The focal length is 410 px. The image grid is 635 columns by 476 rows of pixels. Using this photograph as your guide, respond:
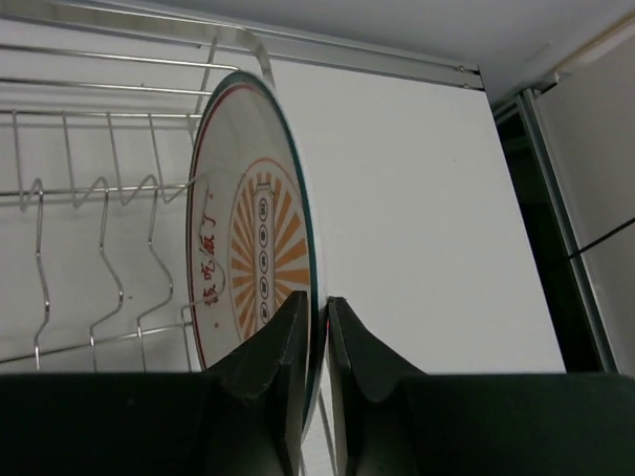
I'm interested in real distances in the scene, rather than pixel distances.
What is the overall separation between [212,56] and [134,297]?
23.7 centimetres

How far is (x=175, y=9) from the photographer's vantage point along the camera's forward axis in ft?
1.404

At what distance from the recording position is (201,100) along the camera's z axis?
0.384 metres

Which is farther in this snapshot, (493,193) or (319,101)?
(493,193)

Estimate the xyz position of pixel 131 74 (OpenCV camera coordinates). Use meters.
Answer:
(-0.165, -0.144, 0.366)

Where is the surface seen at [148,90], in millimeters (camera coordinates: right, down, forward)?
(-146, -127, 357)

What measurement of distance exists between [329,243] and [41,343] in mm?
243

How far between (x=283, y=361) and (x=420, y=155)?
0.442m

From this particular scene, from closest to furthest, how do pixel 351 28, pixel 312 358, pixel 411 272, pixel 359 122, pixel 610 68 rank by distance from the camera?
pixel 312 358, pixel 411 272, pixel 359 122, pixel 351 28, pixel 610 68

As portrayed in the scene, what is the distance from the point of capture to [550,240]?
2.341ft

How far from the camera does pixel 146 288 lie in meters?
0.316

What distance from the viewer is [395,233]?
43.8 centimetres

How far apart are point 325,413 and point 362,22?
1.491 ft

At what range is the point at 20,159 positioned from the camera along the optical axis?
12.15 inches

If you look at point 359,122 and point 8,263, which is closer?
point 8,263

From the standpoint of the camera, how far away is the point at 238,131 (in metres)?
0.193

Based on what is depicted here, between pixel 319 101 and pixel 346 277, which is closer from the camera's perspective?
pixel 346 277

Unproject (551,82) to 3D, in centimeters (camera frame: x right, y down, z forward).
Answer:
(41.2, -27.4, 72.0)

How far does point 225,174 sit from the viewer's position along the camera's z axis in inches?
8.16

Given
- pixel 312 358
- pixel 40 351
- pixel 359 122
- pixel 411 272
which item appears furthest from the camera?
pixel 359 122

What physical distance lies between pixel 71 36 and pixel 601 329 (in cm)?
79.5

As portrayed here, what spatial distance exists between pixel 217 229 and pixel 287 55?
31.1 centimetres

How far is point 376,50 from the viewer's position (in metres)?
0.527
